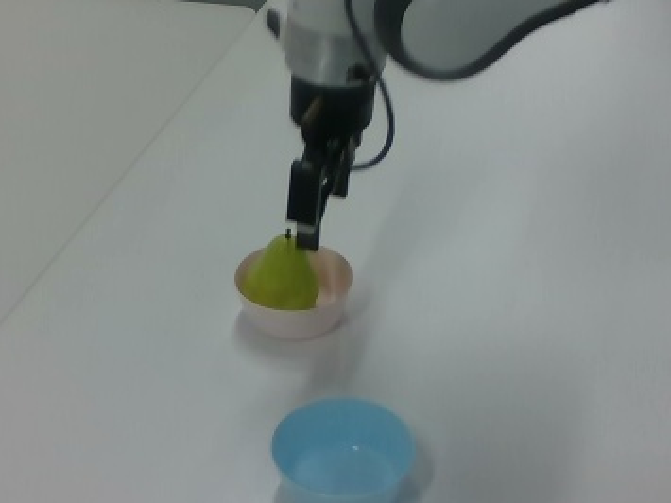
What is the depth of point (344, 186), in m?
1.119
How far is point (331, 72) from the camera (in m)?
0.950
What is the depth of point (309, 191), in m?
0.995
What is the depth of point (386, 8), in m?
0.836
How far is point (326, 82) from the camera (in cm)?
95.6
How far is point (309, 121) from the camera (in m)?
0.994
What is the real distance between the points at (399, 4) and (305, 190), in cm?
22.0
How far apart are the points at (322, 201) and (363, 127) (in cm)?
7.5
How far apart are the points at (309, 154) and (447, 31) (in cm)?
22.4
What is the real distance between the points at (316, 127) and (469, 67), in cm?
18.6
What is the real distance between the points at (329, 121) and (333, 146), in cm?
3.6
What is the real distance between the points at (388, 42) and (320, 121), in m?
0.149
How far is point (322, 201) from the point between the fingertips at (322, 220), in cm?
7.4
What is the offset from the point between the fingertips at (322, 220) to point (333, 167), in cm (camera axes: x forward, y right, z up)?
-7.4, 0.4, 4.4
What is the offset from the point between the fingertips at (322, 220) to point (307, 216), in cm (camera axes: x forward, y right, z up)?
-8.7, -2.0, 0.0
